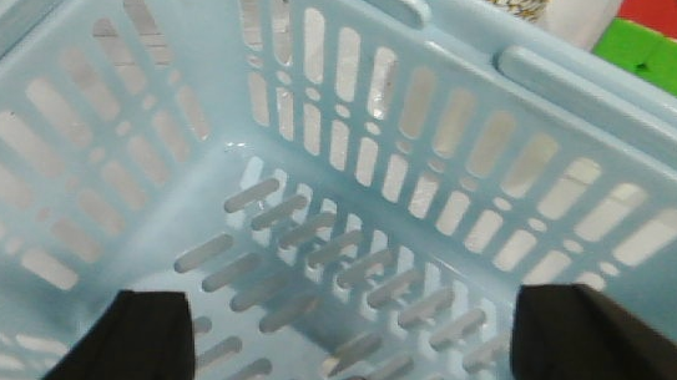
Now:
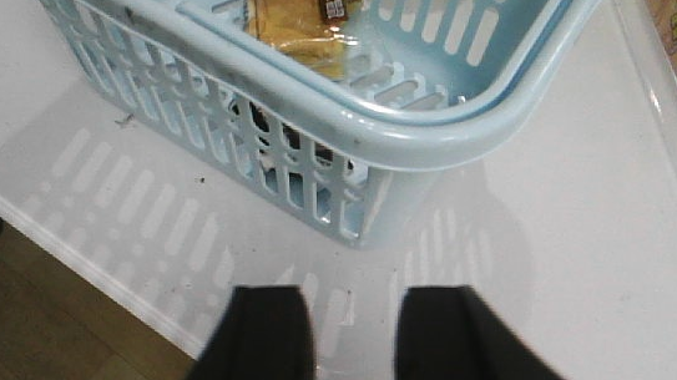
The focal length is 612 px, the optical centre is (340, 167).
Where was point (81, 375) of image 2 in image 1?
out of view
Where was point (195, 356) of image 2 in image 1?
out of view
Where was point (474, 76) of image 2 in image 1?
hidden
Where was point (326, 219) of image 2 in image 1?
out of view
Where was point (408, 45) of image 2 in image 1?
[476, 266]
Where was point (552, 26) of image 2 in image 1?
out of view
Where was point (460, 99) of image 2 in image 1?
hidden
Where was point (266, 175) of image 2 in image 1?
out of view
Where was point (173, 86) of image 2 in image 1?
out of view
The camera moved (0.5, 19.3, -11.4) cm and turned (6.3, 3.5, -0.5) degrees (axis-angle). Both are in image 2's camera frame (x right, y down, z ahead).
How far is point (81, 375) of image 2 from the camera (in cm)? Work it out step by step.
In image 1: out of view, so can't triangulate
Depth: about 113.6 cm
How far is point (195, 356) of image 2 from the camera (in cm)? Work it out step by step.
In image 1: out of view, so can't triangulate
Depth: about 36.3 cm
